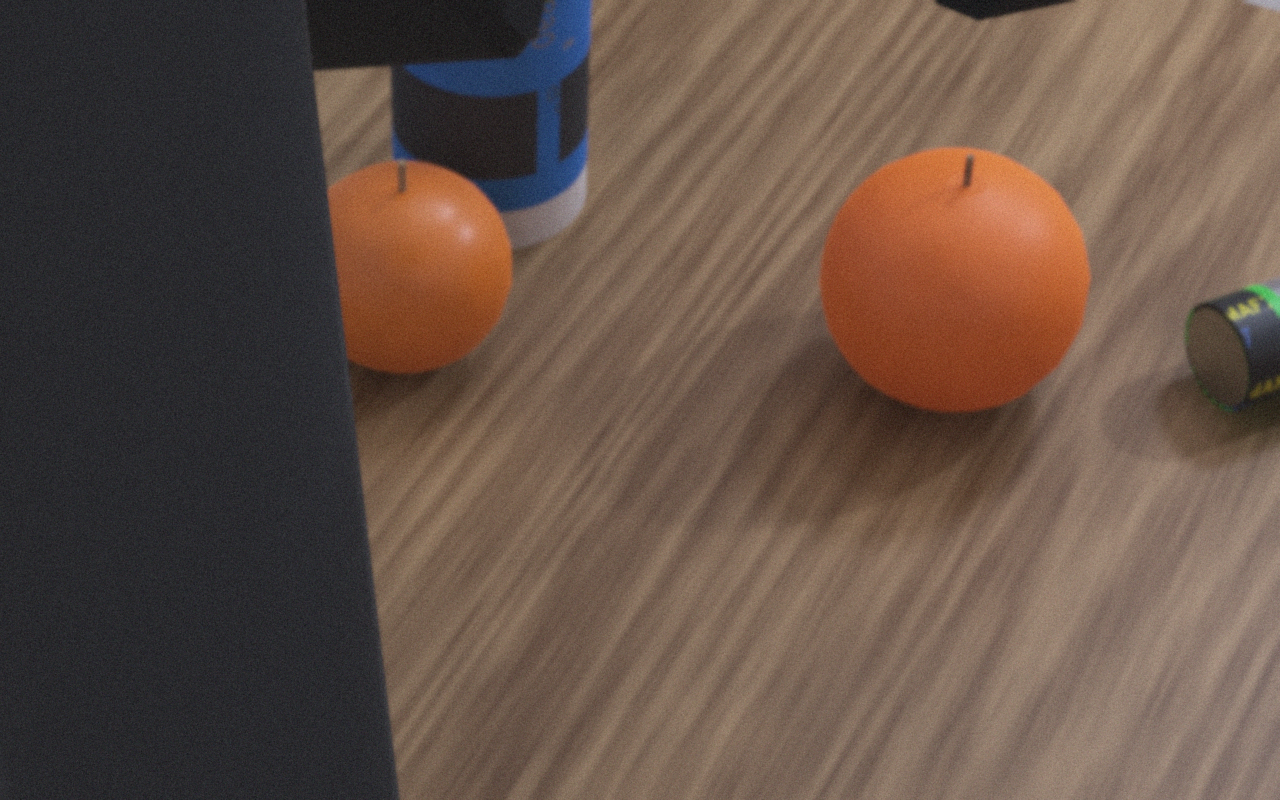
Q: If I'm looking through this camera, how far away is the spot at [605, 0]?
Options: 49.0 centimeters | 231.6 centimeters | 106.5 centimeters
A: 106.5 centimeters
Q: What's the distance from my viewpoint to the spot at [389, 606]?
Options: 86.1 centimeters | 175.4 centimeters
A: 86.1 centimeters
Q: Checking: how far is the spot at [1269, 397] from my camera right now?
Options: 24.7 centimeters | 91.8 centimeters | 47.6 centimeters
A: 91.8 centimeters
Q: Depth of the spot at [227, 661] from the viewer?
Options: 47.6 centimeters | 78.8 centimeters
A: 47.6 centimeters
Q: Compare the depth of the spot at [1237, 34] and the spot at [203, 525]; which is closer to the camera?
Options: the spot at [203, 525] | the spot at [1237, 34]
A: the spot at [203, 525]
